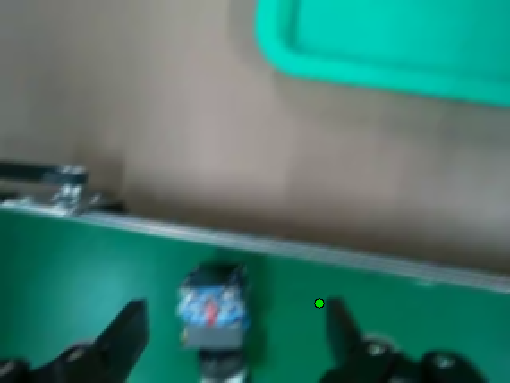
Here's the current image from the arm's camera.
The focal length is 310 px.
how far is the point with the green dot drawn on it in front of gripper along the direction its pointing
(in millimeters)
Approximately 42 millimeters.
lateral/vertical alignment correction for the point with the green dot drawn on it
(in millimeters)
About 49 millimeters right and 22 millimeters down.
